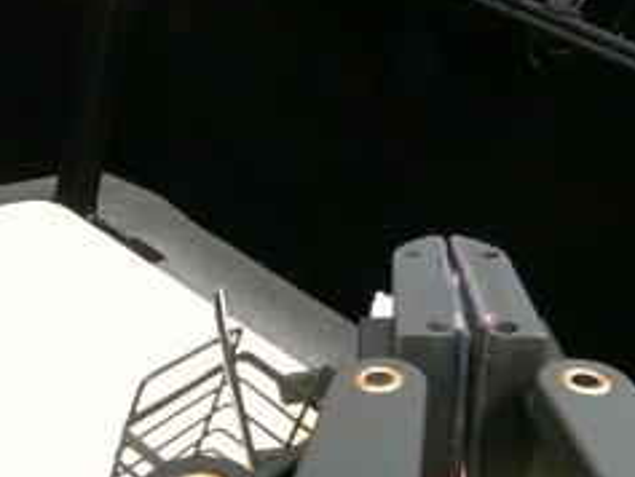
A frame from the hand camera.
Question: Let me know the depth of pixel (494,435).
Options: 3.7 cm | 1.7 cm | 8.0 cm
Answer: 8.0 cm

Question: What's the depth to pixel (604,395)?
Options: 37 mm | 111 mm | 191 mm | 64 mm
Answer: 64 mm

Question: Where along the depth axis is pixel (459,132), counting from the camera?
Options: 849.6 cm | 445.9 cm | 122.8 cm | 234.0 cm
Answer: 122.8 cm

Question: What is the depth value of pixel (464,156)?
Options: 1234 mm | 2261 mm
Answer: 1234 mm

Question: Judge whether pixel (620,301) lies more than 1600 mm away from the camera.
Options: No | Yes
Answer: No

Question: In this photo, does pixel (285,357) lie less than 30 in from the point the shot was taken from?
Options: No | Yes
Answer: Yes

